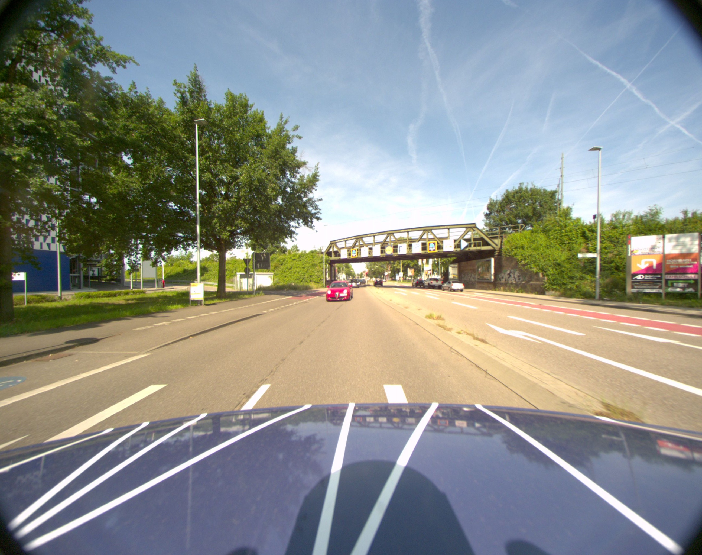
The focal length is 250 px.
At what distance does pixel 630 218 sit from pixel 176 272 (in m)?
92.7

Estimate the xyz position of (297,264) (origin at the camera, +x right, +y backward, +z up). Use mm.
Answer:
(-9664, -43540, 2693)

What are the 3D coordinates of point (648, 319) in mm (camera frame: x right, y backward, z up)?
(11908, -9921, -1591)

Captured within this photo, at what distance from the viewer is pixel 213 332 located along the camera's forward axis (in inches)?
318

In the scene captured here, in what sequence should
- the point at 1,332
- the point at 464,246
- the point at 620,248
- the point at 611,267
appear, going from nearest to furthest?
the point at 1,332, the point at 611,267, the point at 620,248, the point at 464,246

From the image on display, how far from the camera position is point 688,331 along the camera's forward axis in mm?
7746

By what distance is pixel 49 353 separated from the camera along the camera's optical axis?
571 centimetres

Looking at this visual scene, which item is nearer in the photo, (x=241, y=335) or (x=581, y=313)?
(x=241, y=335)

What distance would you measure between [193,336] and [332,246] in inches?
1507

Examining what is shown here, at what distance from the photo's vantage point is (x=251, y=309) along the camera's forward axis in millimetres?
13782

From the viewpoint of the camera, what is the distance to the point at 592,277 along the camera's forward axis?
18830mm

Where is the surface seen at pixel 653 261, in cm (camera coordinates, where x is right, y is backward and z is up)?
(1804, -1476, 114)

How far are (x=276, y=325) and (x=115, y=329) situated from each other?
505 centimetres

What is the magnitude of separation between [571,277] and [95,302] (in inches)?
1397

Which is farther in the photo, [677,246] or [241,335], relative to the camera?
[677,246]

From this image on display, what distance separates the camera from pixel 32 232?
11.2 metres

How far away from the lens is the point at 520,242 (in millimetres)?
26339

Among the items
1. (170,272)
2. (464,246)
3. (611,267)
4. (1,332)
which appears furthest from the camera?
(170,272)

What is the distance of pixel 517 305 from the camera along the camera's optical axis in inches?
594

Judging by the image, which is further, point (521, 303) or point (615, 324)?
point (521, 303)

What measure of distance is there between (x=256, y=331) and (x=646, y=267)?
22225 millimetres

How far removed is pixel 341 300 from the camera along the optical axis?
1681cm

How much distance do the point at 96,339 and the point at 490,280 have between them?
33.0m
